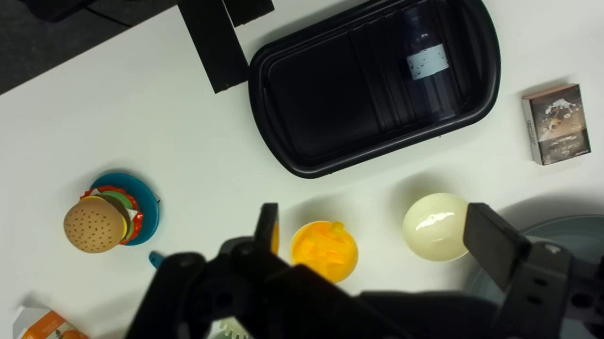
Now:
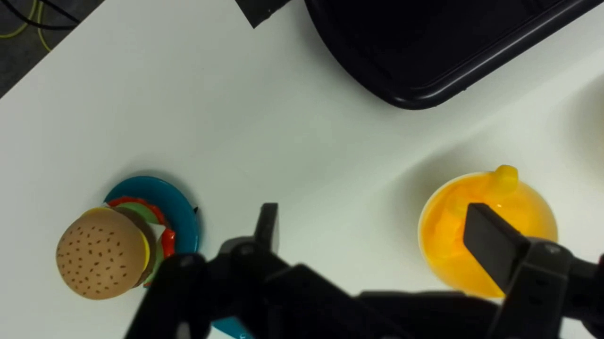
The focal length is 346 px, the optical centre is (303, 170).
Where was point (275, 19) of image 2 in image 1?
[229, 92]
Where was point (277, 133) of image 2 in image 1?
[220, 164]
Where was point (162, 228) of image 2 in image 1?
[135, 212]
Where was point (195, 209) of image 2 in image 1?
[158, 201]
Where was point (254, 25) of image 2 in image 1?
[215, 92]
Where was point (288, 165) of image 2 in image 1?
[224, 185]
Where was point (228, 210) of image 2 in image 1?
[180, 205]
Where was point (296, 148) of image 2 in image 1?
[230, 176]
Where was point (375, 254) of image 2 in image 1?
hidden
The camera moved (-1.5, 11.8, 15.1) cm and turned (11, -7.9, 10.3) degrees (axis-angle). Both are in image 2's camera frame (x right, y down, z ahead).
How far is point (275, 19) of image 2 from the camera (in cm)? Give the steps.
Match in image 1: (229, 92)
Lens distortion: small
Corrected for the turn = (229, 92) rotated by (-11, 7.9, -10.3) degrees = (272, 170)
Parallax in y = 170 - 19 = 151 px
Pixels from centre = 170 - 170 = 0 px
Depth = (focal length × move down - pixels from centre × move ahead) / parallax = (346 × 11.8 - 0 × 15.1) / 151 = (4082.8 - 0) / 151 = 4082.8 / 151 = 27.0 cm
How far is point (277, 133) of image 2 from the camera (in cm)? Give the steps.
Match in image 1: (220, 164)
Lens distortion: small
Corrected for the turn = (220, 164) rotated by (-11, 7.9, -10.3) degrees = (274, 241)
Parallax in y = 241 - 133 = 108 px
Pixels from centre = 241 - 170 = 71 px
Depth = (focal length × move down - pixels from centre × move ahead) / parallax = (346 × 11.8 - 71 × 15.1) / 108 = (4082.8 - 1072.1) / 108 = 3010.7 / 108 = 27.9 cm
